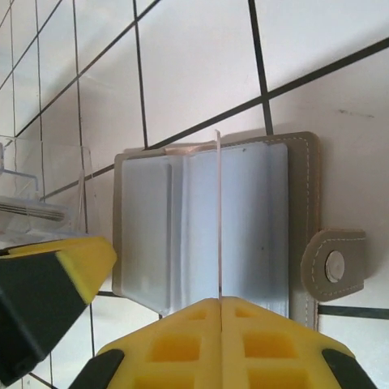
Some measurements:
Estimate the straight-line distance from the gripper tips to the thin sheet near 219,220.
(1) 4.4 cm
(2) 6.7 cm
(2) 6.7 cm
